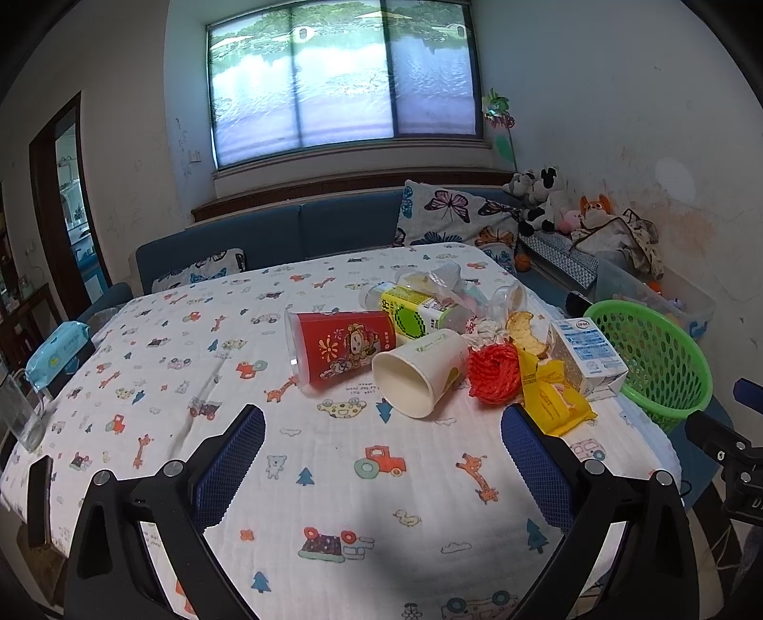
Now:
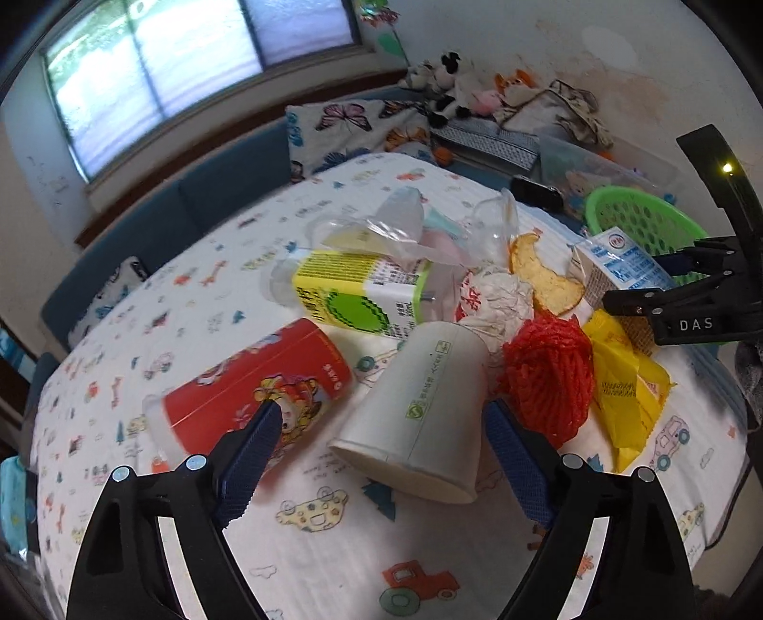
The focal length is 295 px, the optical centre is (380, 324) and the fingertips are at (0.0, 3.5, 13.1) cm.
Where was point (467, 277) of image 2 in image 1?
[472, 318]
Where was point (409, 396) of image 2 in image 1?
[419, 345]
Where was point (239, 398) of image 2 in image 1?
[340, 325]
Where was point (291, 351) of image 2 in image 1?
[372, 318]
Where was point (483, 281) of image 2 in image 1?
[480, 322]
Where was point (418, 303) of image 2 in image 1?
[441, 320]
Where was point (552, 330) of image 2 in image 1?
[504, 347]
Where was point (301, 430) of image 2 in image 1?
[359, 358]
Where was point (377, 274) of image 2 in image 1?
[427, 303]
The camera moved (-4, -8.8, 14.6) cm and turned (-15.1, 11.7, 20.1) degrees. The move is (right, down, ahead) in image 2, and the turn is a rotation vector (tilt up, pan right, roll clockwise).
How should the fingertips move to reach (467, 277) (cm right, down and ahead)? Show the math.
Match in image 1: (472, 318)
Lens distortion: small
Without the rotation = (472, 318) rotated by (15.1, -11.7, -20.1) degrees = (392, 219)
Shift in x = 392 - 467 = -75 px
Pixels from centre = 392 - 380 = 12 px
Depth = (focal length · move right - pixels from centre · move ahead) / shift = (295 · (-4) - 12 · 14.6) / (-75) = (-1180 - 175.2) / (-75) = -1355.2 / (-75) = 18.1 cm
Right of the camera ≈ 5.5 cm
Down from the camera ≈ -3.0 cm
From the fingertips = (right, down, depth) - fingertips = (5.5, -3.0, 18.1) - (0.0, 3.5, 13.1) = (5.5, -6.5, 5.0) cm
Is that point where the fingertips would close? no
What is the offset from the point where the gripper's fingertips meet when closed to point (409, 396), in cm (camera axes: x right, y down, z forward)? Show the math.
Match in image 1: (419, 345)
Lens distortion: small
Without the rotation = (419, 345) rotated by (15.1, -11.7, -20.1) degrees = (351, 264)
Shift in y = 264 - 396 = -132 px
Pixels from centre = 264 - 324 = -60 px
Depth = (focal length · move down - pixels from centre · move ahead) / shift = (295 · (-8.8) - (-60) · 14.6) / (-132) = (-2596 - (-876)) / (-132) = -1720 / (-132) = 13.0 cm
Right of the camera = (x - centre x) · depth / focal length = (409 - 380) · 13.0 / 295 = 1.3 cm
Down from the camera = (y - centre y) · depth / focal length = (396 - 324) · 13.0 / 295 = 3.2 cm
From the fingertips = (right, down, depth) - fingertips = (1.3, 3.2, 13.0) - (0.0, 3.5, 13.1) = (1.3, -0.3, -0.1) cm
Is that point where the fingertips would close? yes
